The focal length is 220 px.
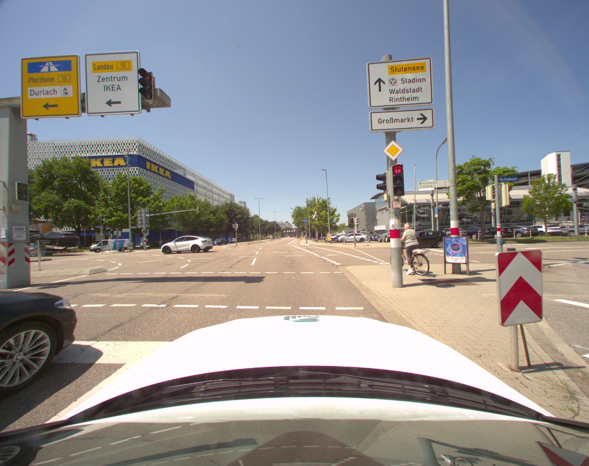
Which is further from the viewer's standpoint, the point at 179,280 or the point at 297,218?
the point at 297,218

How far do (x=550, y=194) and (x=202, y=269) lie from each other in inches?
1338

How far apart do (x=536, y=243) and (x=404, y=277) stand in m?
18.3

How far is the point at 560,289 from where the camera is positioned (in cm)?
530

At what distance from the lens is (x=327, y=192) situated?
3028 centimetres

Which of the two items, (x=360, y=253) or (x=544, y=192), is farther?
(x=544, y=192)

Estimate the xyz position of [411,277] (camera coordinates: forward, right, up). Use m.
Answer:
(7.09, 3.64, -1.45)

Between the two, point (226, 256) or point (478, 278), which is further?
point (226, 256)

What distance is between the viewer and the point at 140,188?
46.2m

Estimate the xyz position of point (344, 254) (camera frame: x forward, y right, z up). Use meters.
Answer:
(14.52, 3.00, -1.50)

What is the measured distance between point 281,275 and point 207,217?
51.6m

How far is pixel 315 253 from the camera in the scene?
16317mm

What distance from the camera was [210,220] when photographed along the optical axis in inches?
2307

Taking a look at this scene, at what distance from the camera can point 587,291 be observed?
5.10 metres

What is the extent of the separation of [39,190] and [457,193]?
227 feet

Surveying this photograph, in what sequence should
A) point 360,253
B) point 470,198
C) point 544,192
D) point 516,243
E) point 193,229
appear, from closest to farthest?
point 360,253 → point 516,243 → point 470,198 → point 544,192 → point 193,229

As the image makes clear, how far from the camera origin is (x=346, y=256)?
44.6 feet

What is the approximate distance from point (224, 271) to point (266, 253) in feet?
25.8

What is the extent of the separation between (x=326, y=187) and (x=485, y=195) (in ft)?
73.0

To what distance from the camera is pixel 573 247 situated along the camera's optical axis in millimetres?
14102

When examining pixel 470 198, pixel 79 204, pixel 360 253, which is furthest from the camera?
pixel 79 204

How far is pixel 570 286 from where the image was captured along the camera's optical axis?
216 inches

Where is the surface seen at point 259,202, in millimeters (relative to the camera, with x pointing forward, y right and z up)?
(51560, -9223, 6643)
